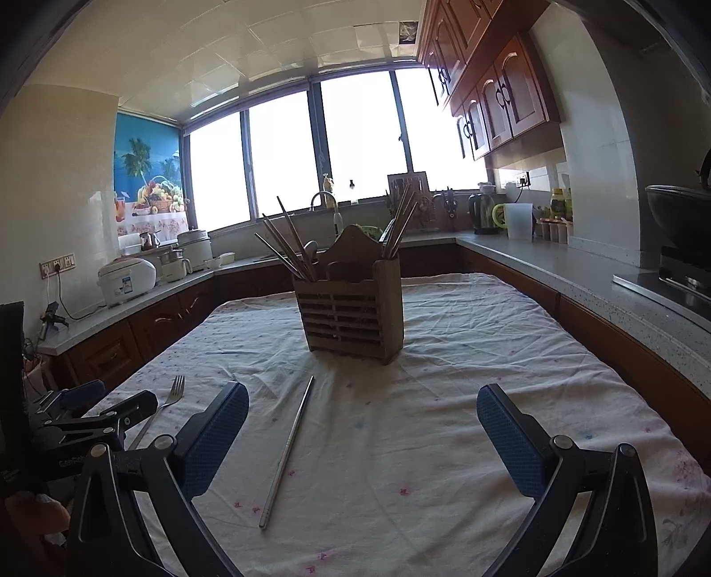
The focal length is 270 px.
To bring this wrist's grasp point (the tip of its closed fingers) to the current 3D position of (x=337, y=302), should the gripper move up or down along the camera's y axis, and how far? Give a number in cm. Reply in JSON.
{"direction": "up", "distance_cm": 4.0}

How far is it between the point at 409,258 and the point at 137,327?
1.365 meters

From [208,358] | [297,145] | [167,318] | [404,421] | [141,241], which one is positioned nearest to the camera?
[404,421]

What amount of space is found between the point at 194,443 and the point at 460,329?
0.422m

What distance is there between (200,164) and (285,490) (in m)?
2.761

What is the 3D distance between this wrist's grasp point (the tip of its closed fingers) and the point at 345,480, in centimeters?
12.3

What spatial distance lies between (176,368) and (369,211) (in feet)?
5.522

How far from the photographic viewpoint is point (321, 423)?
0.264 m

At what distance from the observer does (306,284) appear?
395 mm

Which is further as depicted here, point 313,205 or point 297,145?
point 297,145

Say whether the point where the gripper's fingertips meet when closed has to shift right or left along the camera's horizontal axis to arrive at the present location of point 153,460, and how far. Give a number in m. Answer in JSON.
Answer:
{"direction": "left", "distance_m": 0.059}

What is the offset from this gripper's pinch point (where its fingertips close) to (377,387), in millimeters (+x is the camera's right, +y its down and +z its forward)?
(18, 62, 188)

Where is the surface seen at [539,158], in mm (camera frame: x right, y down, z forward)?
(985, -812, 1113)

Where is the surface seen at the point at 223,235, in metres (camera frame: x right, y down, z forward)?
(-1.156, -0.584, 2.041)

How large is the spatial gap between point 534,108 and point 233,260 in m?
2.024

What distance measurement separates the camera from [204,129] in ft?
6.218

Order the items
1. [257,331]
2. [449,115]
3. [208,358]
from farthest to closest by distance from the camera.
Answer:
[449,115] > [257,331] > [208,358]

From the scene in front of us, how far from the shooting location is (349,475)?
0.636 ft

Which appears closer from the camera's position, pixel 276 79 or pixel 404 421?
pixel 404 421

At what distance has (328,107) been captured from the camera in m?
1.810

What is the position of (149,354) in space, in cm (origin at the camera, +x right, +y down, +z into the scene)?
(-96.0, 22.7, 95.5)

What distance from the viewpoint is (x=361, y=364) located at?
0.374 m

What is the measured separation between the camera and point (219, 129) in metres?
1.898

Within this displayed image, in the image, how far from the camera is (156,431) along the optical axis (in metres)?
0.244

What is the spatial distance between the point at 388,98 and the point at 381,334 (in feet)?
7.251

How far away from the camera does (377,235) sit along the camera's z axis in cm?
160.8
